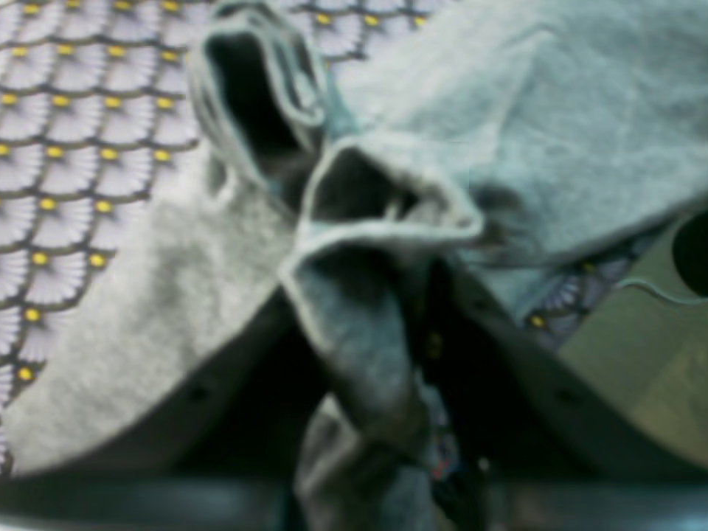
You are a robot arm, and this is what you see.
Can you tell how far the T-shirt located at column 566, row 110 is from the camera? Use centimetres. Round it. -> about 18 cm
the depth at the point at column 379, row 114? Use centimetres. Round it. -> about 18 cm
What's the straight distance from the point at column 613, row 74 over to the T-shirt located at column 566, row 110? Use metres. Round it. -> about 0.03 m
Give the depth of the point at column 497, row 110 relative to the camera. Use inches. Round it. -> about 7 in
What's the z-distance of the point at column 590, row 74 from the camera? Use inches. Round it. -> about 7 in
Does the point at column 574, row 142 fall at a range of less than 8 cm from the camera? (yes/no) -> no
